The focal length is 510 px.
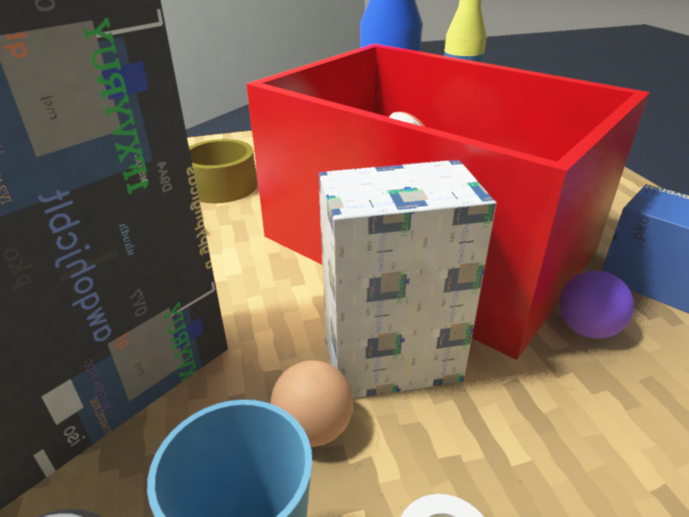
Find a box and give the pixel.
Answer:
(402, 272)

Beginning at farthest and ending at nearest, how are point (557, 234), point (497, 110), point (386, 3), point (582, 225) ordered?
point (386, 3) → point (497, 110) → point (582, 225) → point (557, 234)

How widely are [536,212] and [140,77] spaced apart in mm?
262

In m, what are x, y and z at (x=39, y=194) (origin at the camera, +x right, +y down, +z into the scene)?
(-0.160, -0.034, 0.269)

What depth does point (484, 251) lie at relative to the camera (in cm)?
33.1

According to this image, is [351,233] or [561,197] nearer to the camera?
[351,233]

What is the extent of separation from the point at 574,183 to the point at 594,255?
22.5 cm

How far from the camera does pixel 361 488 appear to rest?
33.2cm

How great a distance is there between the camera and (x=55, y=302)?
0.299 meters

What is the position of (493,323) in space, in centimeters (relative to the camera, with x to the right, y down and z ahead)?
(12.2, 5.3, 42.0)

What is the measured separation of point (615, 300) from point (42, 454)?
426mm

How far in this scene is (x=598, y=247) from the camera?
0.555 meters

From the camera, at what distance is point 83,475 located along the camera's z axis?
1.120ft

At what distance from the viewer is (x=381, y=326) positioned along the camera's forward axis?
353mm

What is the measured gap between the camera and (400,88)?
60.0 centimetres

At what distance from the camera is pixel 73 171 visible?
0.279 metres

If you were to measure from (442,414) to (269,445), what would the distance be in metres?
0.159

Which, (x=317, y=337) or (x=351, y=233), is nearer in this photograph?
(x=351, y=233)

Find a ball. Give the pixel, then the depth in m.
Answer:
[315,399], 0.327 m
